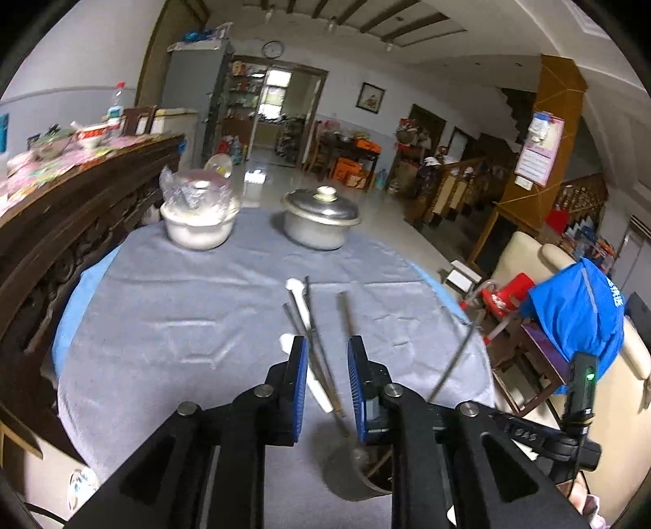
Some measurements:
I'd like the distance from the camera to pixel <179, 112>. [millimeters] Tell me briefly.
The distance between the lens and pixel <179, 112> is 1359 millimeters.

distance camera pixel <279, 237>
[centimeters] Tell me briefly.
From the viewpoint of this photo, pixel <279, 237> is 64.3 centimeters away.

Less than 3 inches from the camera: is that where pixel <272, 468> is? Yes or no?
no

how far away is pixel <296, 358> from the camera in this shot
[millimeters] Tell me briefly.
Relative to the camera, pixel <296, 358> sits at a depth of 98 millimeters.

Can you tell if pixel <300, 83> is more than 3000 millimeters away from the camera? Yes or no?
yes

